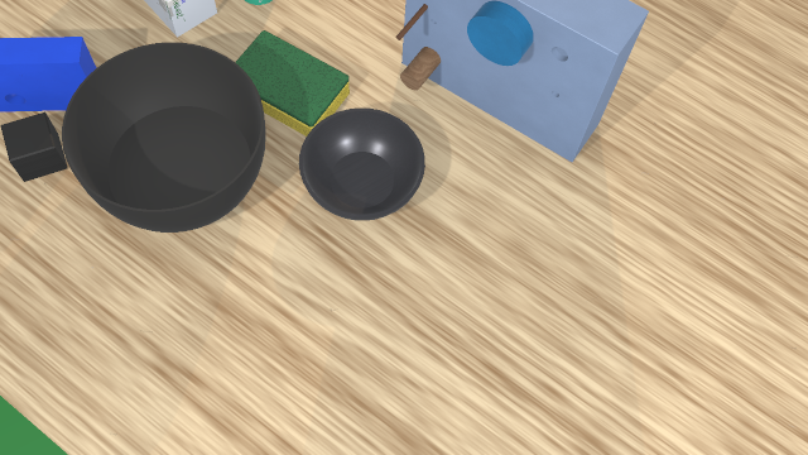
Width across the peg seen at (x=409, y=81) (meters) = 0.019
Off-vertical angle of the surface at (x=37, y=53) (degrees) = 90
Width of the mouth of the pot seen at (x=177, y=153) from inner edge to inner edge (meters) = 0.144
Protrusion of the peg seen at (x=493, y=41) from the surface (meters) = 0.017
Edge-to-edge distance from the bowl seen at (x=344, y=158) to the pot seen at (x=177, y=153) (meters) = 0.027
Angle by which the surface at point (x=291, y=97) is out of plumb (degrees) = 90
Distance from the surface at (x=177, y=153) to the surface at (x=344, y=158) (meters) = 0.135
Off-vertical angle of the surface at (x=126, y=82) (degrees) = 10
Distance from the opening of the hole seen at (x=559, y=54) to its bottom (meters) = 0.006
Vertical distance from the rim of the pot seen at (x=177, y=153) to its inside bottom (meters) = 0.064
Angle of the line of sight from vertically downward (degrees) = 26
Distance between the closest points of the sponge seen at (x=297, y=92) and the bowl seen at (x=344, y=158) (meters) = 0.008
